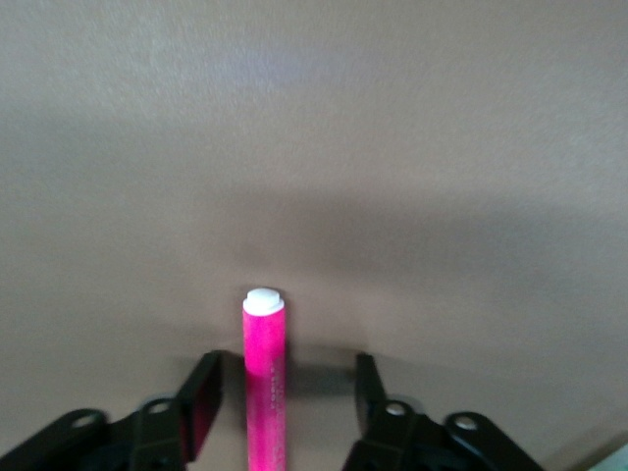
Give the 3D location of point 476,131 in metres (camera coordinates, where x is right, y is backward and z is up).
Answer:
(0.057, -0.134, 0.037)

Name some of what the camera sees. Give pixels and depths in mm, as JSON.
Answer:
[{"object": "magenta-pink pen", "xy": [263, 373], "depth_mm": 143}]

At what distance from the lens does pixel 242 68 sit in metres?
0.130

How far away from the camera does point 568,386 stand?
155mm

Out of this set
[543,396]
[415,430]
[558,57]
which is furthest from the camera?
[543,396]

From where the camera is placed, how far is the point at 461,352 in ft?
0.501

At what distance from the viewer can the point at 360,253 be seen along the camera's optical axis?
5.68 inches

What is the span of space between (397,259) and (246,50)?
3.62 inches

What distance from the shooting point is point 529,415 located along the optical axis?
0.159m

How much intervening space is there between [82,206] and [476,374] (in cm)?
16.9

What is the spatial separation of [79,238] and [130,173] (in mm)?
34

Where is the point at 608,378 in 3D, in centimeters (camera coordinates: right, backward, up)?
(12.0, -15.4, -5.8)

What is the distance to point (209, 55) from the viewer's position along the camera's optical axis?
13.0 cm

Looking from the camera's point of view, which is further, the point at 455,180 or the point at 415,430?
the point at 455,180

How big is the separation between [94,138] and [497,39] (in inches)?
5.71

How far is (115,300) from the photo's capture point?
15.0cm

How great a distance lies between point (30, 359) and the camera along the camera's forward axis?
6.18 inches

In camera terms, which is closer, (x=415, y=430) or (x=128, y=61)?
(x=415, y=430)
